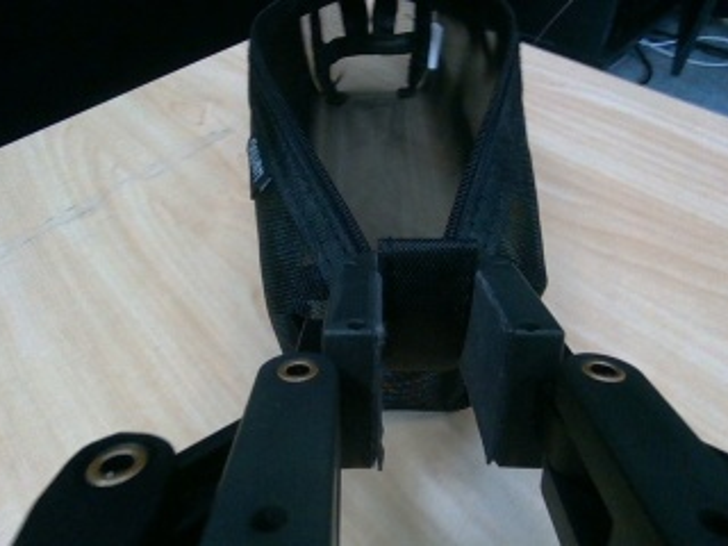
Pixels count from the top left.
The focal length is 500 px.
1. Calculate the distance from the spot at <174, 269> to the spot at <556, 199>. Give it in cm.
I'd say 17.0cm.
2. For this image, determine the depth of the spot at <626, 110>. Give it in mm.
The depth is 269mm.
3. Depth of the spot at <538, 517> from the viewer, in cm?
Estimated at 13.9cm.
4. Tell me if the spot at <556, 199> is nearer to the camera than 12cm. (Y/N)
N.
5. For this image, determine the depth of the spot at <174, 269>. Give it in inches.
Its depth is about 8.1in.
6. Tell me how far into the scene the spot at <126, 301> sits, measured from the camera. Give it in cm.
Maybe 19.5cm.
